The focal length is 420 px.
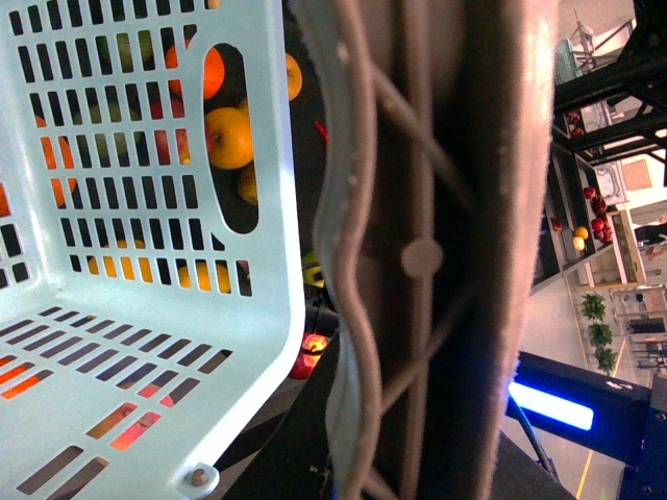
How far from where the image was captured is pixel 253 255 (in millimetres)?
241

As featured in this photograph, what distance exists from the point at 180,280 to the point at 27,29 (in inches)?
6.97

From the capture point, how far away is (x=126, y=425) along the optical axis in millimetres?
195

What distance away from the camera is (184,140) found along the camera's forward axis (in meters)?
0.25

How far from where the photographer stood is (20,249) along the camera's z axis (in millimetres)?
285

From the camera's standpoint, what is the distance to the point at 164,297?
27.7cm

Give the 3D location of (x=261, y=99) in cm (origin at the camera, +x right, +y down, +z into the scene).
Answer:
(-3.6, -7.8, 20.9)

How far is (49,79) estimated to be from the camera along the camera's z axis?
0.27 metres

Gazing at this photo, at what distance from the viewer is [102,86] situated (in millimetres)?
246

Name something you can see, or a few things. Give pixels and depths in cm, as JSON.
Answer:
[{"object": "basket wall", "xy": [156, 313], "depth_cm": 27.3}]

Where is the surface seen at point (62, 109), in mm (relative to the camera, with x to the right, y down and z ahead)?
(-171, -92, 260)

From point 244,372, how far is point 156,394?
0.04 metres

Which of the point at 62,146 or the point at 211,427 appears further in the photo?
the point at 62,146

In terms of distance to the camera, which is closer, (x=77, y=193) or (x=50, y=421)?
(x=50, y=421)

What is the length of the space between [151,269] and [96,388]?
0.08 meters

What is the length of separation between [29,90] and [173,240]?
0.437ft

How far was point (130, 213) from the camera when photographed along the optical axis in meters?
0.27
